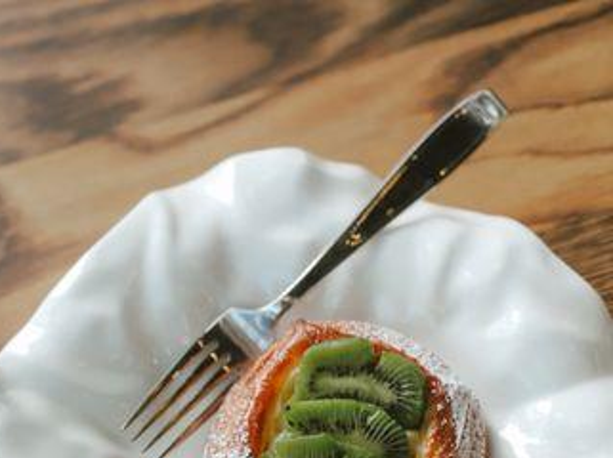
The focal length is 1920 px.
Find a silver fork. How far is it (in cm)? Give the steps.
Location: (258, 323)
Edges: (136, 441), (495, 98)
Size in pixels = √((495 − 136)² + (441 − 98)²) = 497 px
Physical size ≈ 17.2 cm
Distance = focal length × physical size ÷ size in pixels = 1920 × 17.2 ÷ 497 = 66.4 cm
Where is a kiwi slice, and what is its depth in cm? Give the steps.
Location: (363, 378)
Edges: (300, 361), (424, 395)
Size in pixels = √((424 − 300)² + (395 − 361)²) = 129 px
Physical size ≈ 4.3 cm
Distance = focal length × physical size ÷ size in pixels = 1920 × 4.3 ÷ 129 = 64.0 cm
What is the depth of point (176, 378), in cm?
66.5
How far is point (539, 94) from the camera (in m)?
0.711
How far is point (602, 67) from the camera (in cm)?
71.2
